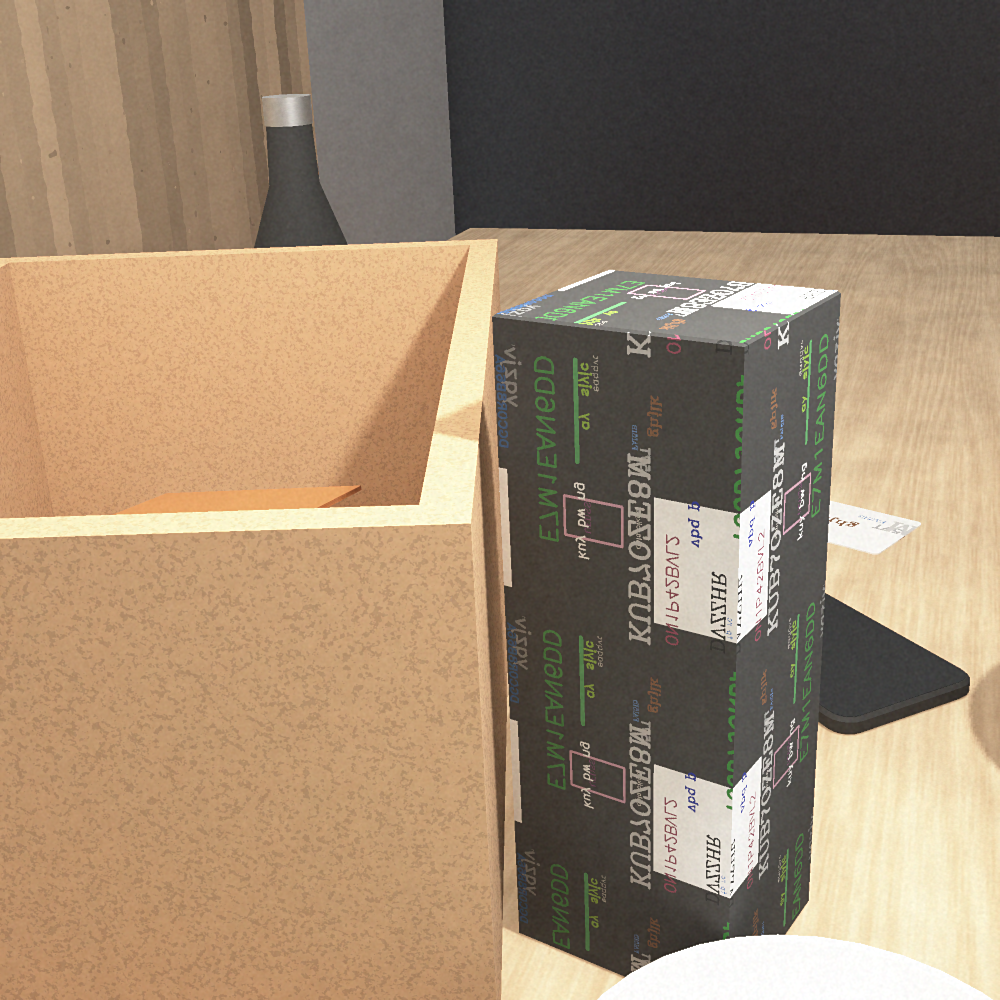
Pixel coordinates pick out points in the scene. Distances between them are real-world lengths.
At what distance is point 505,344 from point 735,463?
7.2cm

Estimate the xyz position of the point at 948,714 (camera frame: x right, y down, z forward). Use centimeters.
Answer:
(18.7, 8.9, 55.2)

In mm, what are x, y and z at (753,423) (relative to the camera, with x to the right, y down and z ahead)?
(64, -19, 333)

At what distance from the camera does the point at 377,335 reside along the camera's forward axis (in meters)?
0.680

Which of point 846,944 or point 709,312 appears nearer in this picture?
point 709,312

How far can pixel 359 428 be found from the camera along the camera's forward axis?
698 millimetres

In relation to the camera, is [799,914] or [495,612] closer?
[799,914]

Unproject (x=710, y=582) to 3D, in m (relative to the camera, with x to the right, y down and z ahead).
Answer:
(0.055, 0.022, 0.348)

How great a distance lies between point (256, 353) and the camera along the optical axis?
2.246 feet

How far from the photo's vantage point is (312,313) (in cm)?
67.6

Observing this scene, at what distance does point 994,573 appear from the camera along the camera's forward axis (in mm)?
677

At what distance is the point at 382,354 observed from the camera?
0.684 m

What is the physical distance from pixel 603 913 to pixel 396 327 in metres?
0.355

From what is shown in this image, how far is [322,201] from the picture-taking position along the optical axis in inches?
33.12

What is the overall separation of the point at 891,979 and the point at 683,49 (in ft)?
9.831

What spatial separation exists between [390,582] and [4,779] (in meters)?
0.119

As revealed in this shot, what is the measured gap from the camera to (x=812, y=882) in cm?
45.4

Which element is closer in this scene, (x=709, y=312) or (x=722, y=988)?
(x=709, y=312)

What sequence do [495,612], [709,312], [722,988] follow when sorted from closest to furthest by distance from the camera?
[709,312], [722,988], [495,612]

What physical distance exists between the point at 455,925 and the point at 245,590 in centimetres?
11.3

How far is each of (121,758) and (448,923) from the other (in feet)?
0.326

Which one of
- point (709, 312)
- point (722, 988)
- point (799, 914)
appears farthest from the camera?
point (799, 914)

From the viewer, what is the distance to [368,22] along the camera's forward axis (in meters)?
3.447
